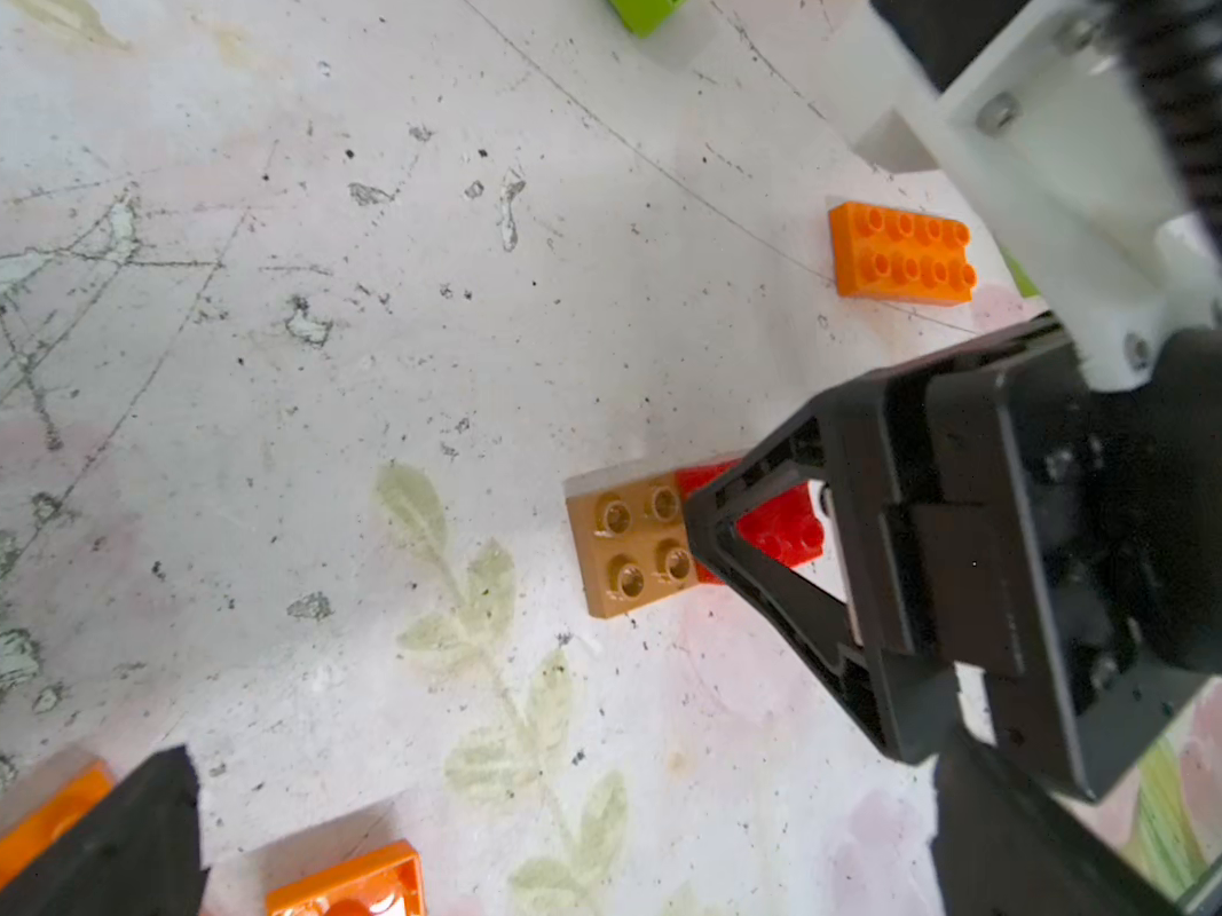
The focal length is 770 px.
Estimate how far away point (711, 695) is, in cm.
23.0
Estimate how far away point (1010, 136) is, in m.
0.14
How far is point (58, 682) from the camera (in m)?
0.16
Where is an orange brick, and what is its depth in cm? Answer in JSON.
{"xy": [897, 253], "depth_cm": 29.2}
